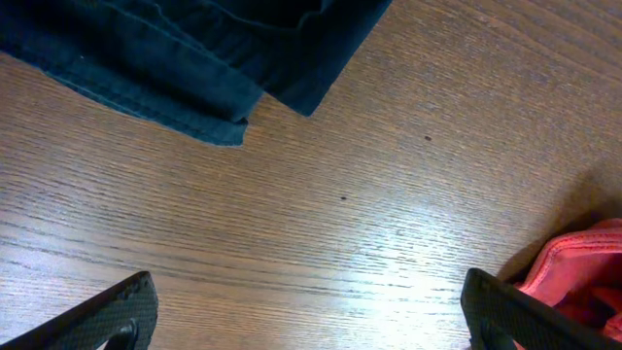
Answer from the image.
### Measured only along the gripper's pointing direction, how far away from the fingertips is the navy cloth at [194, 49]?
3.4 cm

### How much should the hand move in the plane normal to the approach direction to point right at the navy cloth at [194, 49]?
3.6 cm left; 6.5 cm up

